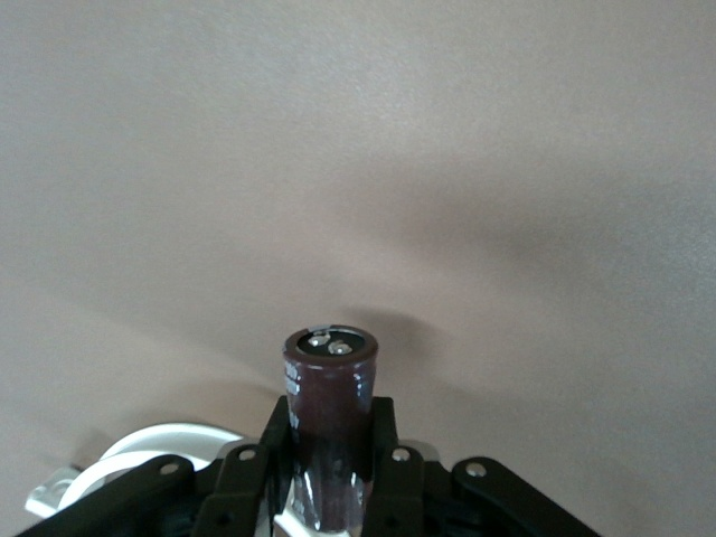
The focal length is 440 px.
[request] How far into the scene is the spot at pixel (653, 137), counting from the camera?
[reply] That's 5.5 inches.
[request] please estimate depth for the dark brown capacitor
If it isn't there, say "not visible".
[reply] Somewhere near 5.0 inches.
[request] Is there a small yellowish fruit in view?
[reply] No.
